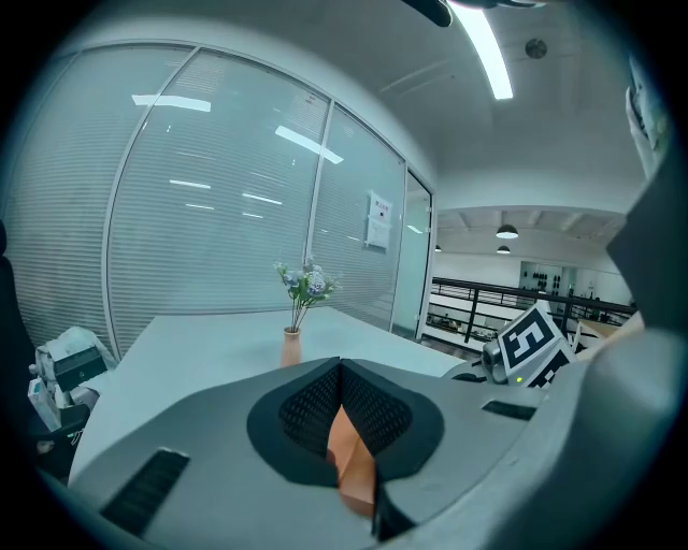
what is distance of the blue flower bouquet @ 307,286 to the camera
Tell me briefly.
Roughly 36.8 centimeters from the viewpoint.
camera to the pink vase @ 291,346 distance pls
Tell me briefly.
It's about 38.2 centimeters away.
